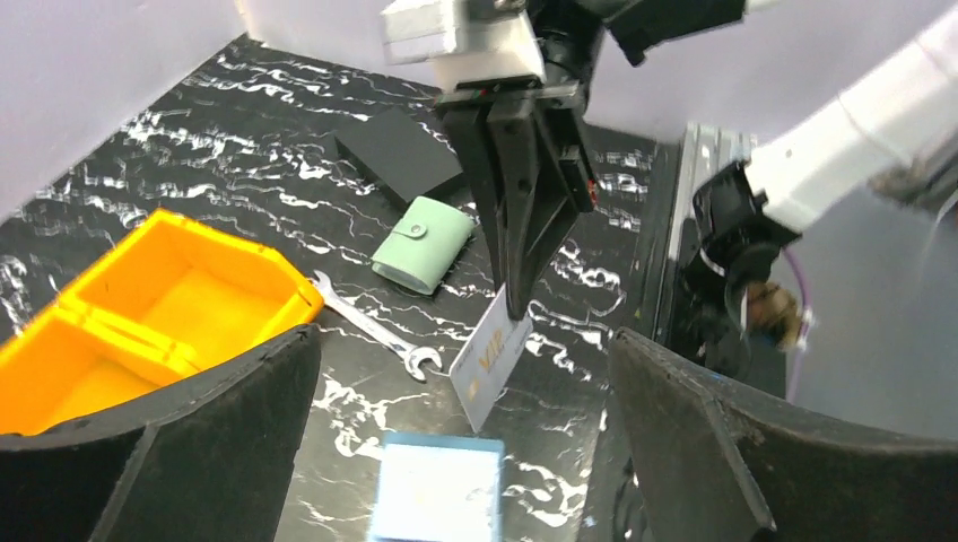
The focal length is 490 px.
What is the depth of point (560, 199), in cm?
29.1
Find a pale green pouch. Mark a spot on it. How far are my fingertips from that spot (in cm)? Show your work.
Where the fingertips would meet: pixel (462, 333), depth ≈ 14.9 cm
Pale green pouch: pixel (414, 259), depth ≈ 50.9 cm
Forward = object depth − fingertip depth = 50.9 − 14.9 = 36.0 cm
Right of the fingertips ≈ -5.6 cm
Down from the fingertips ≈ -3.5 cm
Straight-line distance = √(forward² + right² + down²) = √(36.0² + (-5.6)² + (-3.5)²) = 36.6 cm
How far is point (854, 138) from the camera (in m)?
0.348
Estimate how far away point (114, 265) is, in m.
0.439
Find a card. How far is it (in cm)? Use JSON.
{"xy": [487, 358], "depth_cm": 27.3}
